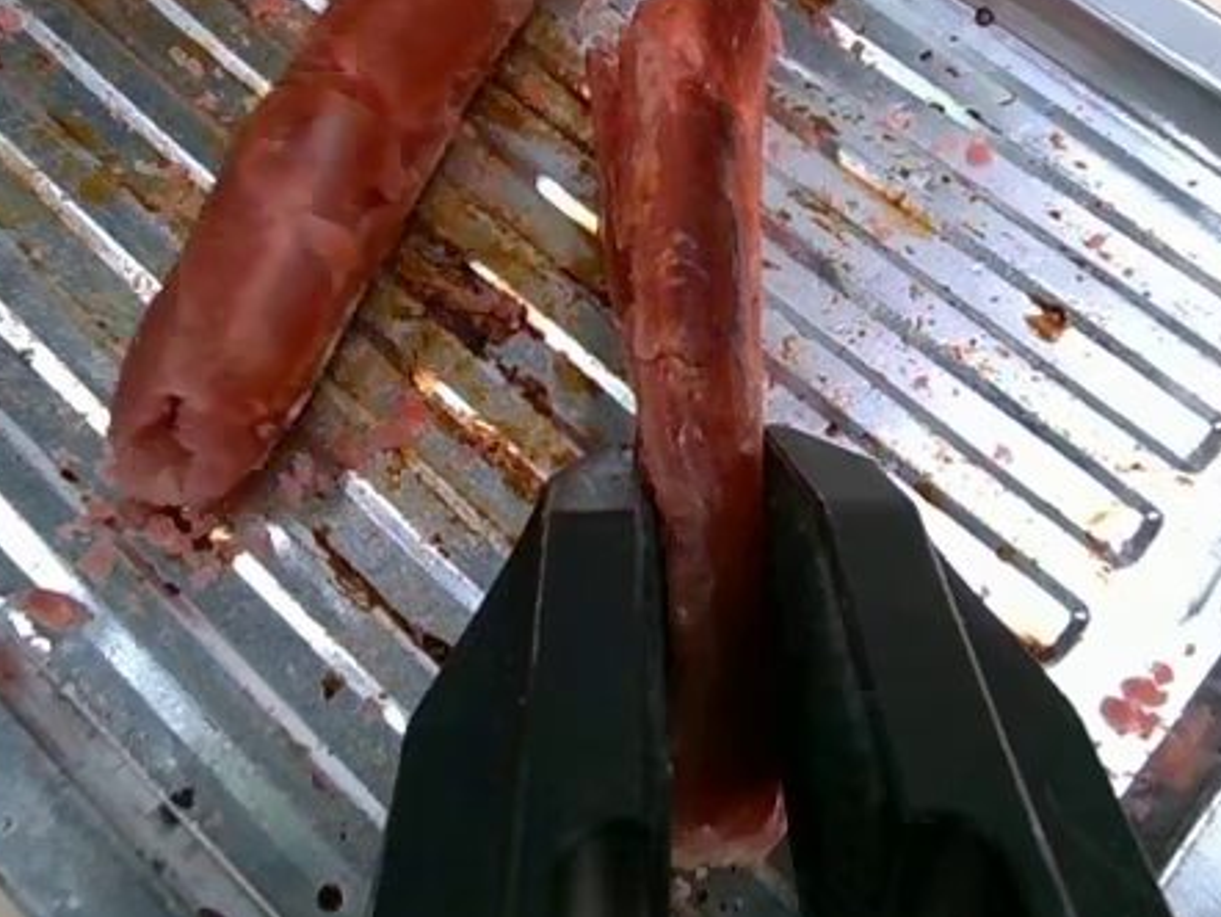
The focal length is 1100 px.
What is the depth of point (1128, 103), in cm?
13.8
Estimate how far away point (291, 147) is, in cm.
11.0
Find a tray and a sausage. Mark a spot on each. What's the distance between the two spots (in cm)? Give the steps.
Tray: at (1178, 332), depth ~ 12.8 cm
Sausage: at (338, 153), depth ~ 11.1 cm
Offset across the image ~ 9.5 cm
Depth offset = 12.8 - 11.1 = 1.7 cm
Straight-line distance = sqrt(offset across the image**2 + depth offset**2) = sqrt(9.5**2 + 1.7**2) = 9.7 cm
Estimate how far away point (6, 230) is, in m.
0.124
